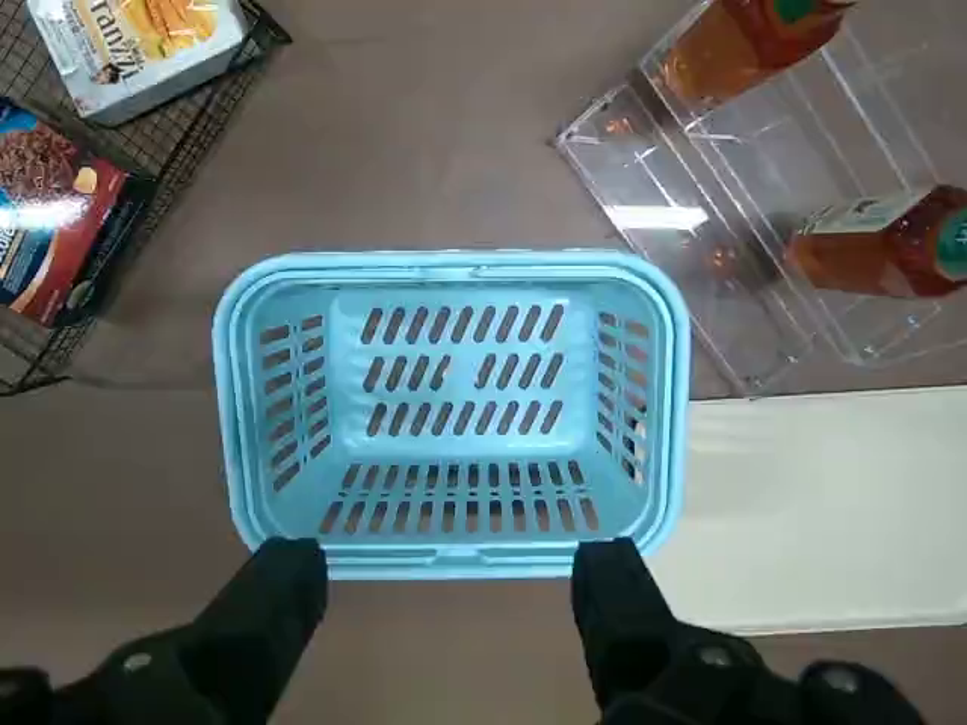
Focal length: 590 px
> What's the actual width across the shopping basket? Give it in centimeters.
The shopping basket is roughly 32.2 centimetres across.
